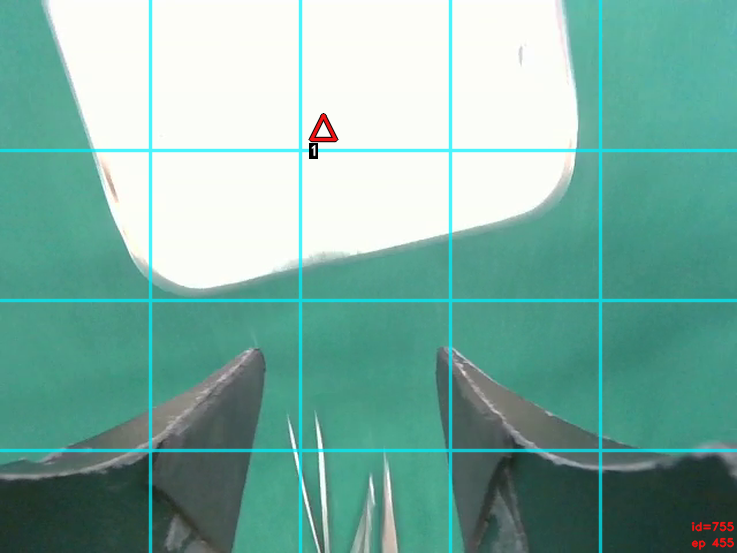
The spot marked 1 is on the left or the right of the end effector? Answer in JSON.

{"value": "left"}

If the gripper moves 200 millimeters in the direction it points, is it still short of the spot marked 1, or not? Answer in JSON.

{"value": false}

